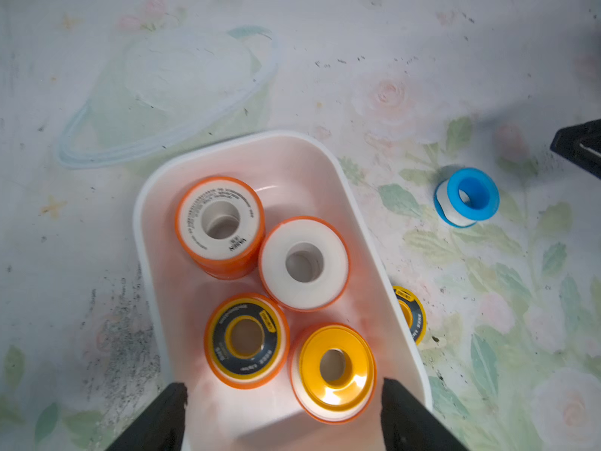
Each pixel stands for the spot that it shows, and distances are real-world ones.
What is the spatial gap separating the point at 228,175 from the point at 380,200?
162mm

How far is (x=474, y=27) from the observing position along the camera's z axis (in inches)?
14.76

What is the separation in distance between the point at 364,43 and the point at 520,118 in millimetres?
211

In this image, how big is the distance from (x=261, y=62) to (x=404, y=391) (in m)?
0.34

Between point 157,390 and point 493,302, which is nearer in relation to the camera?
point 157,390

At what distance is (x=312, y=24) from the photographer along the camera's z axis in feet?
1.11

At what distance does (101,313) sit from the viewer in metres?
0.21

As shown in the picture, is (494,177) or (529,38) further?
(529,38)

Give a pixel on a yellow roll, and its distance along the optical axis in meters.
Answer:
[333,373], 0.203 meters

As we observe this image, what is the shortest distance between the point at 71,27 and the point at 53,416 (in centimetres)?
38.7

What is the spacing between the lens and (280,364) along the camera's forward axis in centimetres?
18.9

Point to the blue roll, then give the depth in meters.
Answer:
(473,194), 0.288 meters

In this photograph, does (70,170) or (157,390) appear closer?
(157,390)

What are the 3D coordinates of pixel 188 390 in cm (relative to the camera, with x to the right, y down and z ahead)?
(-8.7, 11.8, 18.1)

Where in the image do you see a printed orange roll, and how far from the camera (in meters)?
[220,227], 0.216 meters

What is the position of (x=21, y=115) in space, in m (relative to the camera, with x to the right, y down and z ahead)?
(-0.298, -0.110, 0.254)

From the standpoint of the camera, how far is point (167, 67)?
29.3 centimetres

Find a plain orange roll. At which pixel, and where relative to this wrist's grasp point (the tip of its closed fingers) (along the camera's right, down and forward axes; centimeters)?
(305, 263), offset (1.0, -2.3, 13.3)

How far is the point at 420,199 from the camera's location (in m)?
0.29

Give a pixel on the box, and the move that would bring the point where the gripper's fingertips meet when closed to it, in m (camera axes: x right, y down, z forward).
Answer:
[280,164], offset (-0.014, -0.110, 0.154)

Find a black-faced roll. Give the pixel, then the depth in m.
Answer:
(247, 339), 0.193 m

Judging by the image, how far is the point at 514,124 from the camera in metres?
0.34

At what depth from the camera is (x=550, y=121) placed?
0.35 meters
